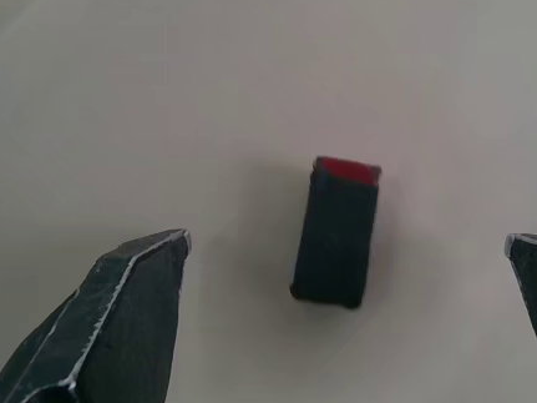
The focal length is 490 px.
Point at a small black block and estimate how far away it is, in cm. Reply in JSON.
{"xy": [337, 228], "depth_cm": 10.7}
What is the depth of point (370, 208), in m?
0.110
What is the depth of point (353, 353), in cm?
10.5
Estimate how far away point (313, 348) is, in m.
0.105
